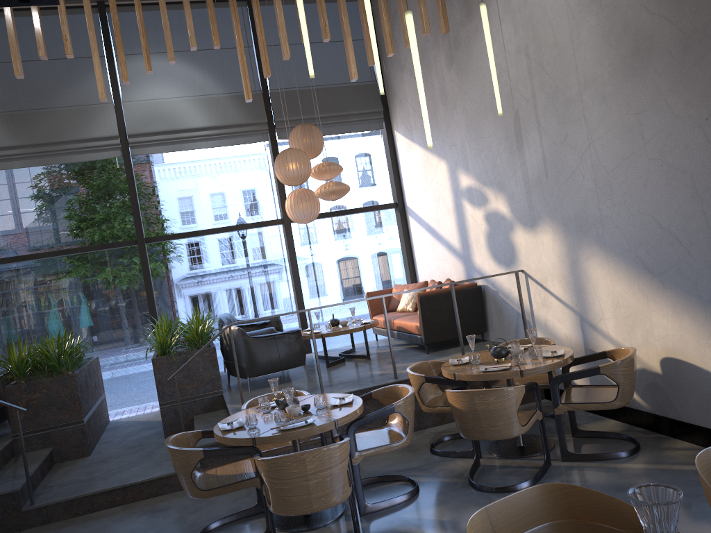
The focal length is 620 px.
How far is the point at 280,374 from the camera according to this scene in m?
7.64

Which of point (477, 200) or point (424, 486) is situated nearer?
point (424, 486)

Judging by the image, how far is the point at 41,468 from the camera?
19.6 ft

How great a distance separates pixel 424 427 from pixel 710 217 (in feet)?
10.7

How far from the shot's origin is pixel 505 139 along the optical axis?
21.3 feet

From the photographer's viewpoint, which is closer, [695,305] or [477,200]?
[695,305]

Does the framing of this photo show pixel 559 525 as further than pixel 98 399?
No

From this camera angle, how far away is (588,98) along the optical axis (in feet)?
16.9

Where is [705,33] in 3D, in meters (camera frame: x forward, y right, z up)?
(3.99, 2.27, 1.51)

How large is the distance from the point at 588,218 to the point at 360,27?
563cm

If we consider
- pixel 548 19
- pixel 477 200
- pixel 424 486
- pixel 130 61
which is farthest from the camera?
pixel 130 61

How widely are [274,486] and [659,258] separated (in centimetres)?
329

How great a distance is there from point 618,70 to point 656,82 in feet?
1.36

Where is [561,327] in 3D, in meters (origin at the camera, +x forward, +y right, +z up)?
(6.07, 2.03, -0.61)

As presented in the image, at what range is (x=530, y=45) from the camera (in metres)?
5.81

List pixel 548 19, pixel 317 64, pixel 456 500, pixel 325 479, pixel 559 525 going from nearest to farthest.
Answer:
pixel 559 525
pixel 325 479
pixel 456 500
pixel 548 19
pixel 317 64

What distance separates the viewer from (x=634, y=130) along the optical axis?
15.5 feet

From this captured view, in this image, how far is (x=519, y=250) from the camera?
6593 mm

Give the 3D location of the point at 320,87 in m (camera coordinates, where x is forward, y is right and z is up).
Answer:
(9.31, -0.53, 2.70)

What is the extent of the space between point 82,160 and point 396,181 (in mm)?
4508

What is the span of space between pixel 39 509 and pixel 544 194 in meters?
5.34

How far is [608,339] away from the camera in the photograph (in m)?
5.42

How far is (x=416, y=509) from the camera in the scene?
4279 mm
